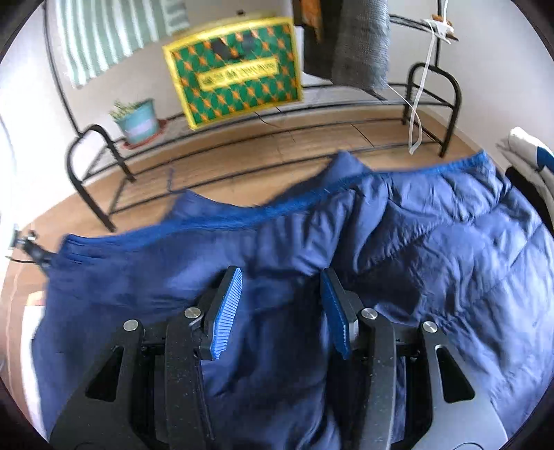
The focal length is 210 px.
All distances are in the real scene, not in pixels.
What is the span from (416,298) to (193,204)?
18.8 cm

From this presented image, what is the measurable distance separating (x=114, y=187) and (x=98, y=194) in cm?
13.1

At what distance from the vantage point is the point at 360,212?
0.438 ft

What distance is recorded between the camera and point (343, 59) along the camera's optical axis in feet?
1.218

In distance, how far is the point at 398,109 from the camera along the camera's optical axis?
962 millimetres

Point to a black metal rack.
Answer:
[94,205]

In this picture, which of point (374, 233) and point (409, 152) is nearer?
point (374, 233)

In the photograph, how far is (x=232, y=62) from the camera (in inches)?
16.12

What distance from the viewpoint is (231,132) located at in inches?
35.44

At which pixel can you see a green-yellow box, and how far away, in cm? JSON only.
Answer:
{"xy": [235, 73], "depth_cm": 43.3}

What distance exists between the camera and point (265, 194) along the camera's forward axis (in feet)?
2.173

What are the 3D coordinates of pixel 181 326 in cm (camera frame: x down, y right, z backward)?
(3.9, -3.5, -6.4)

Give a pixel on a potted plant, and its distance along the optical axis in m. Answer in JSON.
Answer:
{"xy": [139, 121], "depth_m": 0.494}

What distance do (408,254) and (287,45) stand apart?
541 mm

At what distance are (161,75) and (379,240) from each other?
92.5 cm

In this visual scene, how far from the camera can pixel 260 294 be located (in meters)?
0.122

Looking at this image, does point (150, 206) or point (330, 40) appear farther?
point (150, 206)

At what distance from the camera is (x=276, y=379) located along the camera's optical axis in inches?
3.46

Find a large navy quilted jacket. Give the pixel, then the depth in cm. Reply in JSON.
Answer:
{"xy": [398, 249], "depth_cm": 12.4}

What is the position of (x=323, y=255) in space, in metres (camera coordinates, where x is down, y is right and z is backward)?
(0.023, 0.028, -0.128)

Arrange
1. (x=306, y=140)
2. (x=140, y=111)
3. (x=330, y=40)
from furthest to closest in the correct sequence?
(x=306, y=140), (x=140, y=111), (x=330, y=40)
